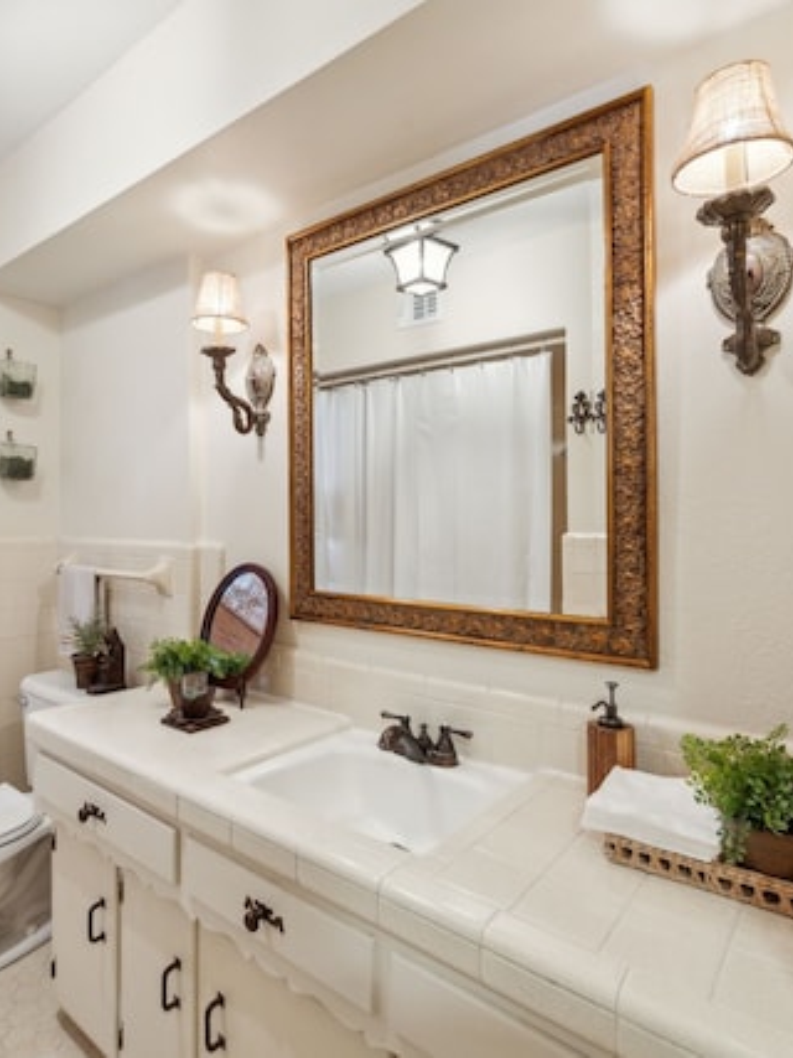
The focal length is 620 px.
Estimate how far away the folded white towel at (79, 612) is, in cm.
227.9
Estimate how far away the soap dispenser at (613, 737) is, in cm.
113.0
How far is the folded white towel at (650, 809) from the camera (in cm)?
90.9
